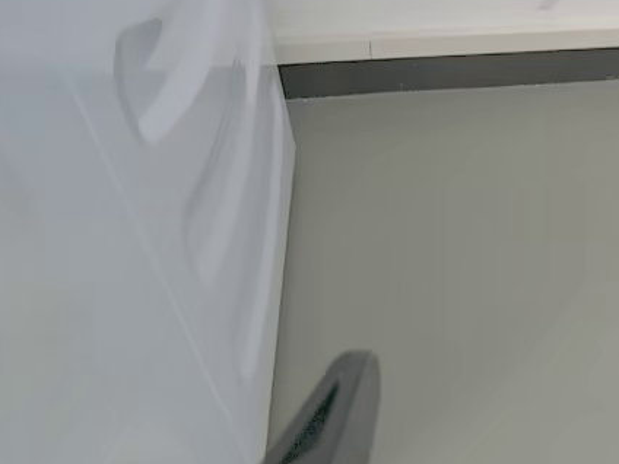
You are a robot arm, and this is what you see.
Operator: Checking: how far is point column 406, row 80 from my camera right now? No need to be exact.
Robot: Point column 406, row 80 is at a depth of 938 mm.
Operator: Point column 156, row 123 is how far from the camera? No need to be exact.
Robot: Point column 156, row 123 sits 417 mm from the camera.
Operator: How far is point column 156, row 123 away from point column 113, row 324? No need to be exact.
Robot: The segment joining point column 156, row 123 and point column 113, row 324 has a length of 126 mm.
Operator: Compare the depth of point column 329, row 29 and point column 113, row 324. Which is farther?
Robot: Comparing point column 113, row 324 and point column 329, row 29, the more distant object is point column 329, row 29.
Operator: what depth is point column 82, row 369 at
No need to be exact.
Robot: Point column 82, row 369 is at a depth of 351 mm.
